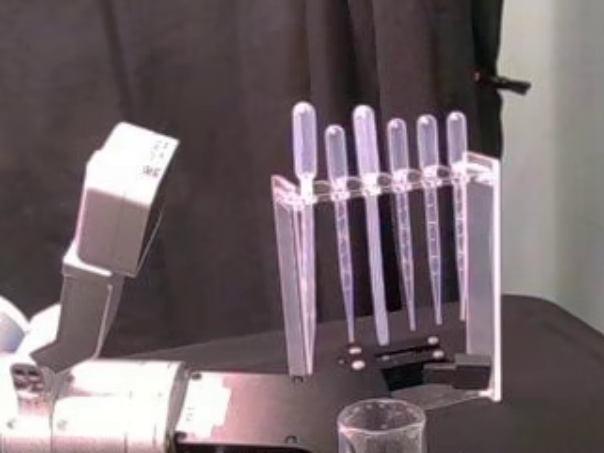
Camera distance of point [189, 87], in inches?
about 44.2 in
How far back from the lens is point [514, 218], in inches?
about 56.5 in
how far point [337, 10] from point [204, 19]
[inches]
about 10.6 in
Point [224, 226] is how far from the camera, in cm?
about 117.7 cm
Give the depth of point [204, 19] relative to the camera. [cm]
about 110.4 cm
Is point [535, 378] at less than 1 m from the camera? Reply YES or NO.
YES
